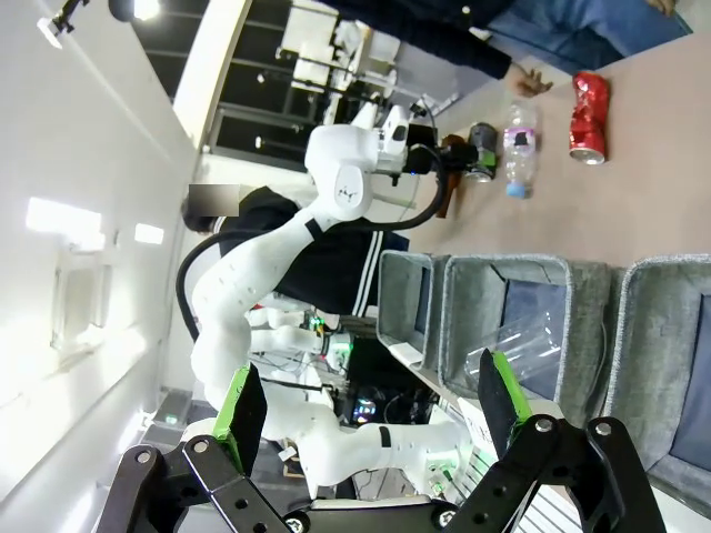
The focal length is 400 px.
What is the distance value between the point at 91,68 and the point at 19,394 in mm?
2182

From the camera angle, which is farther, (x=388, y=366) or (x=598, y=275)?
(x=388, y=366)

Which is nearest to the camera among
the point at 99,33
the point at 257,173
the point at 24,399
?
the point at 24,399

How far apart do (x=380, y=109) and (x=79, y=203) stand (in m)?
2.191

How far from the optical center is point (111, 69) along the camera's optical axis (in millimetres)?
2399

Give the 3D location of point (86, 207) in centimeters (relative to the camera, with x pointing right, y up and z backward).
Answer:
(-201.6, 50.0, -253.9)

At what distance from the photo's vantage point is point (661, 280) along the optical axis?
30.7 centimetres

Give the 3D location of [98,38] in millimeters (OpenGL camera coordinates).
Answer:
(-1778, 1627, -2053)

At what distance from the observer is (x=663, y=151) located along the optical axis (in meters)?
0.367

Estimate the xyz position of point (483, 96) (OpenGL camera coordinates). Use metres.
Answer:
(0.819, 1.141, -2.346)

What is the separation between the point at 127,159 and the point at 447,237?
3.285 metres

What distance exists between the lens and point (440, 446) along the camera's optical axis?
0.914 m

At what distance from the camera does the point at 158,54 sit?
4.057m

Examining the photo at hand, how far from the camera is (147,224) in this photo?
156.14 inches

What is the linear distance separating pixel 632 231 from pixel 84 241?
10.646 feet

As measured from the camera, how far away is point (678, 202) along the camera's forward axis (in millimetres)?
346

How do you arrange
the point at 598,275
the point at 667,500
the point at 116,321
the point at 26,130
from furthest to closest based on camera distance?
the point at 116,321, the point at 26,130, the point at 598,275, the point at 667,500

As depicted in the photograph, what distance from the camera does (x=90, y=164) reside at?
248.6 centimetres

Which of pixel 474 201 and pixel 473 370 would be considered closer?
pixel 473 370

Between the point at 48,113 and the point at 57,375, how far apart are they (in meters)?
1.771

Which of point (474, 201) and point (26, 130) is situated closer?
point (474, 201)

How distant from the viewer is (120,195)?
3140 millimetres

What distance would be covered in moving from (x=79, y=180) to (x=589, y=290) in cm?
303.6
